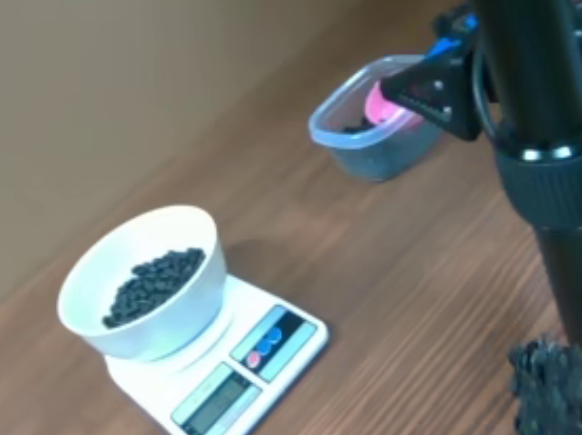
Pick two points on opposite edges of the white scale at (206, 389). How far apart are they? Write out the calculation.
Actual span ≈ 14.8 cm
Opposite edges: (156, 418), (271, 295)
Span in the image = √((271 − 156)² + (418 − 295)²) = 168 px
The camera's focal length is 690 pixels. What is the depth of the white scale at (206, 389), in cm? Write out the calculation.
Distance from the camera = focal length × actual span ÷ span in the image = 690 × 14.8 ÷ 168 = 60.8 cm
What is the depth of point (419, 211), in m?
0.678
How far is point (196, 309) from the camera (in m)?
0.586
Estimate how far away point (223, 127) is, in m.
1.040
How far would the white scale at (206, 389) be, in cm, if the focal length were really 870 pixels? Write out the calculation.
Distance from the camera = focal length × actual span ÷ span in the image = 870 × 14.8 ÷ 168 = 76.6 cm
